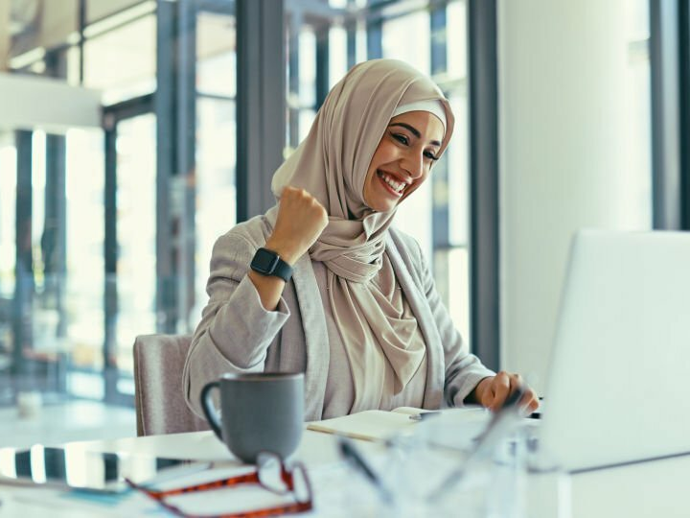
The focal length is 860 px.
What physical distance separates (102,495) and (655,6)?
306 cm

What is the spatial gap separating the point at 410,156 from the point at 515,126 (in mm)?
1506

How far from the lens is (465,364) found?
1.65 m

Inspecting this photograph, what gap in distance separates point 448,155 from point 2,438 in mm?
1752

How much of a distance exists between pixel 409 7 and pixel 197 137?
98 centimetres

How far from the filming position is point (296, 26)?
8.31 feet

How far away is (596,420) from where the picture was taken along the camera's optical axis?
867 millimetres

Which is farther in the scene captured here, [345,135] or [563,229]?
[563,229]

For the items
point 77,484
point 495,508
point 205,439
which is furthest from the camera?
point 205,439

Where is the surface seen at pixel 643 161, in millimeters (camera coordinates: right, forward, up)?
(1120, 3269, 365)

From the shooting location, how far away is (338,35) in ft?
8.84

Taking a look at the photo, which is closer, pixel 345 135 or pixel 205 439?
pixel 205 439

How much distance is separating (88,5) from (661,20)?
82.0 inches

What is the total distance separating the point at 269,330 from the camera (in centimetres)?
126

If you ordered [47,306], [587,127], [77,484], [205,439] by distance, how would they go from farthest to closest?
[587,127]
[47,306]
[205,439]
[77,484]

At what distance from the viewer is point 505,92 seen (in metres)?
3.10

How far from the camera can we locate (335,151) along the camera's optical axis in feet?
5.53

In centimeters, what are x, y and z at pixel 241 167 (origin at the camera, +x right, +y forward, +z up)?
(-29, 237, 25)

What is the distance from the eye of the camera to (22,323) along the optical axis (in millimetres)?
2306

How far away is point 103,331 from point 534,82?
1676 mm

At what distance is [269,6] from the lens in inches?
93.7

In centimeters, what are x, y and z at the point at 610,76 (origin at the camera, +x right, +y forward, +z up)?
(93, 303, 64)

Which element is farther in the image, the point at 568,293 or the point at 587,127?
the point at 587,127
